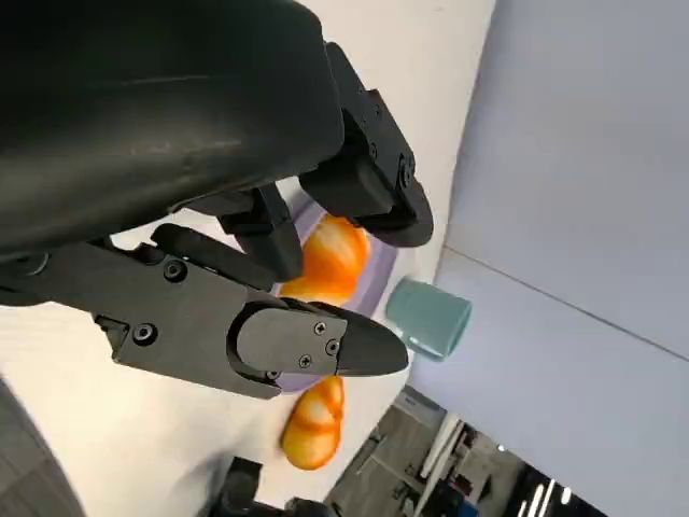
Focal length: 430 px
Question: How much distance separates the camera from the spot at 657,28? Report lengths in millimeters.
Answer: 405 mm

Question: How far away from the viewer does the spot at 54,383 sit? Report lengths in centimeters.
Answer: 19.3 cm

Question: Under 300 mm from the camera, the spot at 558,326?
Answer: No

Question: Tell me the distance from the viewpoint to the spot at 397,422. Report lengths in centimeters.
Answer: 461.8 cm

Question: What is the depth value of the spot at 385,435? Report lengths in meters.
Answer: 4.588 m

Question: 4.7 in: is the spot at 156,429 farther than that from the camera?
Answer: Yes

